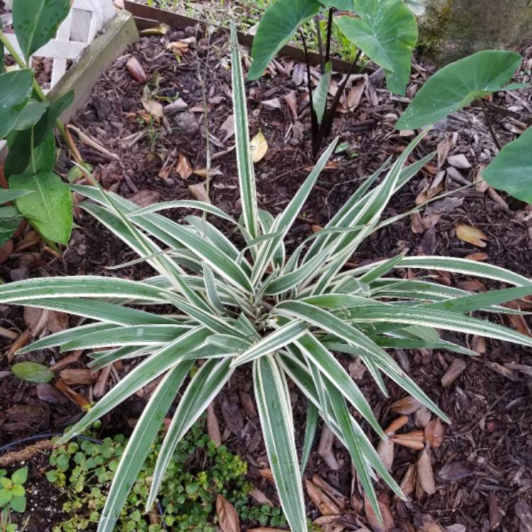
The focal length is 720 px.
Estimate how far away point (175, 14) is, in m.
1.705
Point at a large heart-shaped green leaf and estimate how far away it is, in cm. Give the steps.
Location: (460, 86)
Edges: (396, 124), (518, 54)
Span in the image = √((518 - 396)² + (124 - 54)²) = 141 px
Physical span ≈ 22.9 cm
Depth = focal length × physical span / span in the image = 720 × 22.9 / 141 = 116.9 cm
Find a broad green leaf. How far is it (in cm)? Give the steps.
Location: (243, 140)
Edges: (233, 25), (252, 236)
Span in the image = √((252 - 233)² + (236 - 25)²) = 212 px
Physical span ≈ 35.8 cm
Depth = focal length × physical span / span in the image = 720 × 35.8 / 212 = 121.6 cm
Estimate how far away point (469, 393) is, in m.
1.384
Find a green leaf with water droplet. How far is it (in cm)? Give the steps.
Location: (32, 372)
Edges: (11, 368), (53, 376)
Span in the image = √((53 - 11)² + (376 - 368)²) = 43 px
Physical span ≈ 7.9 cm
Depth = focal length × physical span / span in the image = 720 × 7.9 / 43 = 132.3 cm
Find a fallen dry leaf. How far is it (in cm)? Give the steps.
Location: (425, 472)
Edges: (425, 446), (429, 494)
Span in the image = √((429 - 425)² + (494 - 446)²) = 48 px
Physical span ≈ 8.9 cm
Depth = focal length × physical span / span in the image = 720 × 8.9 / 48 = 133.5 cm
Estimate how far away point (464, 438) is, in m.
1.355
